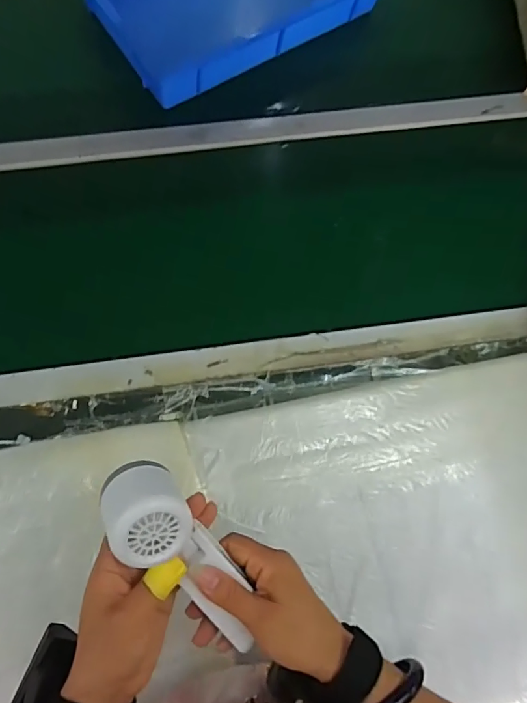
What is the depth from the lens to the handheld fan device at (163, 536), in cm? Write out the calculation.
Edges: (114, 470), (245, 653)
Physical span across the view ~ 16.9 cm
Span in the image = sqrt((245 - 114)**2 + (653 - 470)**2) = 225 px
Focal length ~ 460 px
Distance = focal length * physical span / span in the image = 460 * 16.9 / 225 = 34.6 cm
